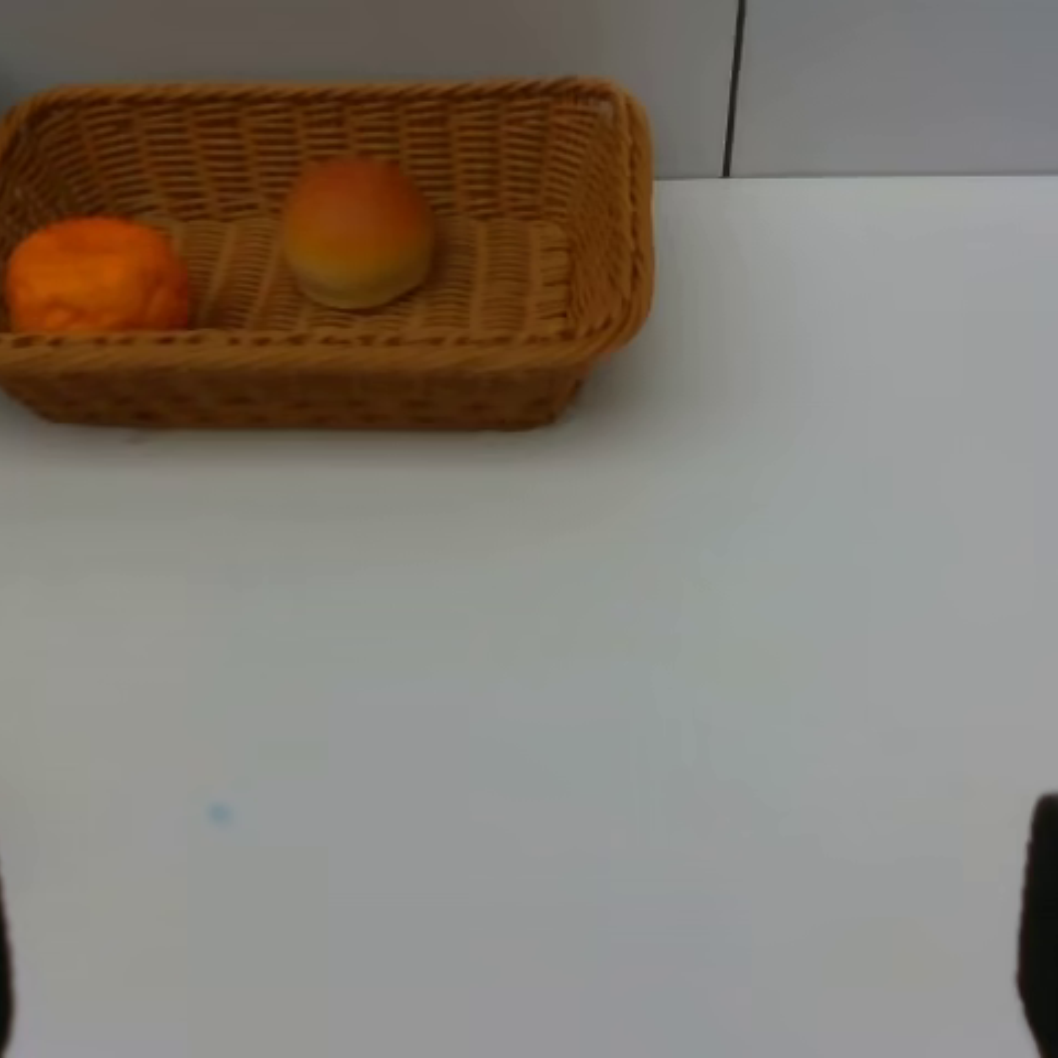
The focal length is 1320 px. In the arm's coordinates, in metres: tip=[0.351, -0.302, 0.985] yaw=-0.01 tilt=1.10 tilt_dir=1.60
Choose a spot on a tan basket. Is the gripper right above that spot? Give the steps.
Tan basket: pixel (296, 386)
Spot straight below the gripper: below the picture
Gap right in the picture ≈ -0.088 m
Gap up in the picture ≈ 0.324 m
Picture right, in the arm's axes = (cos(yaw), sin(yaw)) = (cos(-0.01), sin(-0.01)) = (1.000, -0.010)
Picture up, in the arm's axes = (-sin(yaw), cos(yaw)) = (0.010, 1.000)
Move = gap right × picture right + gap up × picture up = -0.088 × (1.000, -0.010) + 0.324 × (0.010, 1.000) = (-0.085, 0.325) m
Goal = tip + move = (0.351, -0.302) + (-0.085, 0.325) = (0.266, 0.023) m
Distance to move = √((-0.085)² + 0.325²) = 0.336 m
Lined up (within 0.02 m)? 0.336 ≥ 0.02, so no
